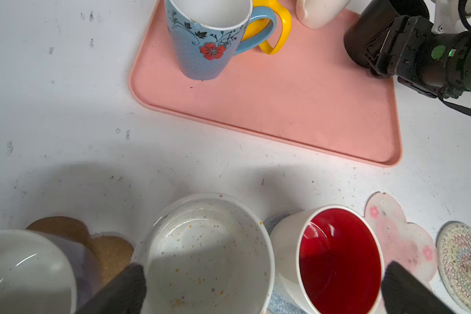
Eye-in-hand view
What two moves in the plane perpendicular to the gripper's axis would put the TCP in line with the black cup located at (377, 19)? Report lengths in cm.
right by 17.2, up by 6.4
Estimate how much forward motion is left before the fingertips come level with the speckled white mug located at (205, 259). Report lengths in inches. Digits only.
3.8
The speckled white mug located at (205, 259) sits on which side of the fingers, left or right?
left
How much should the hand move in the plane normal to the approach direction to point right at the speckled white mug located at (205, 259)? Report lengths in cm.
left by 5.1, down by 11.6
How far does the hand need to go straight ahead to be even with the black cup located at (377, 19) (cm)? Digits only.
32.5
